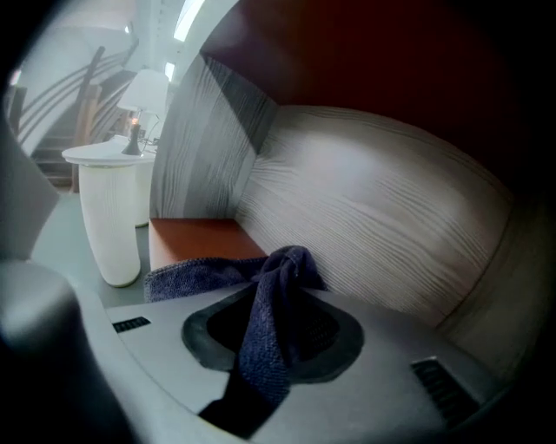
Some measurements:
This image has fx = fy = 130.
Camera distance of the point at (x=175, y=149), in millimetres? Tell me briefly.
The z-distance from the camera to the point at (x=175, y=149) is 115 millimeters.

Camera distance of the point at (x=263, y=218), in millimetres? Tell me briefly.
The z-distance from the camera to the point at (x=263, y=218) is 184 millimeters.

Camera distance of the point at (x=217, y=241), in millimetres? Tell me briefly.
The z-distance from the camera to the point at (x=217, y=241) is 162 millimeters.

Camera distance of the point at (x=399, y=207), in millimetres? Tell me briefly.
The z-distance from the camera to the point at (x=399, y=207) is 86 millimeters.

